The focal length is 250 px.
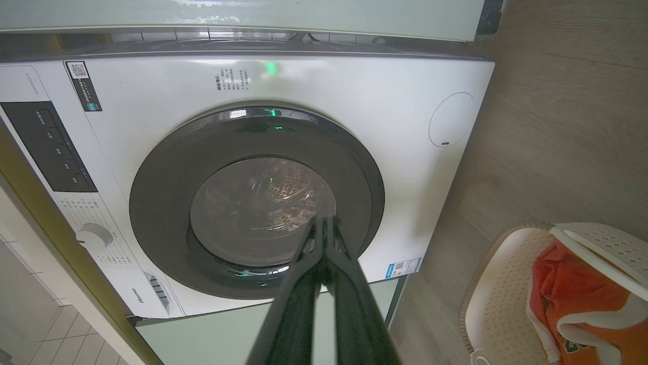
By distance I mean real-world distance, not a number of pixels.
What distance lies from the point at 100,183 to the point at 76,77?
17.7 cm

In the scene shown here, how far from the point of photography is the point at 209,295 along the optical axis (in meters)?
0.623

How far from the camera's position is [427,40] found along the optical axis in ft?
1.454

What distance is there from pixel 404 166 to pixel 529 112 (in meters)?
0.244

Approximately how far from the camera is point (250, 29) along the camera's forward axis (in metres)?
0.372

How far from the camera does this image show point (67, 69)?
0.322 meters

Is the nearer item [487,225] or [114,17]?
[114,17]

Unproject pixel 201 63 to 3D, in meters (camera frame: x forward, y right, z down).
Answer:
(0.363, -0.179, -0.174)

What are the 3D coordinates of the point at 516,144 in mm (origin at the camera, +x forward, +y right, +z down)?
(480, 381, -73)

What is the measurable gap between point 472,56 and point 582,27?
16.1 centimetres

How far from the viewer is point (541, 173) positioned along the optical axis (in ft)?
1.434

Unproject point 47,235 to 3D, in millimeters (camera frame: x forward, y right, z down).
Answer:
(445, -519, 103)

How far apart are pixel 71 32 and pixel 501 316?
0.815 metres

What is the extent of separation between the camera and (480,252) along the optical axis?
580 mm

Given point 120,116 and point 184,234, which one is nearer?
point 120,116

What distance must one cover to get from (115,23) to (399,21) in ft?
1.399

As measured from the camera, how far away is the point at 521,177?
1.557 feet

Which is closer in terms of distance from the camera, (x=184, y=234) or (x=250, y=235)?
(x=184, y=234)

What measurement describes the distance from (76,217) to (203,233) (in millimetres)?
223

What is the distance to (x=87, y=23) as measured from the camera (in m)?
0.324

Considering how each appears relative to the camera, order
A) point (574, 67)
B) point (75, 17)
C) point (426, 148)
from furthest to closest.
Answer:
point (426, 148), point (574, 67), point (75, 17)

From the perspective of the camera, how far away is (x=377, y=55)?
0.421 m

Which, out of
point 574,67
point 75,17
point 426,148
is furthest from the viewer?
point 426,148
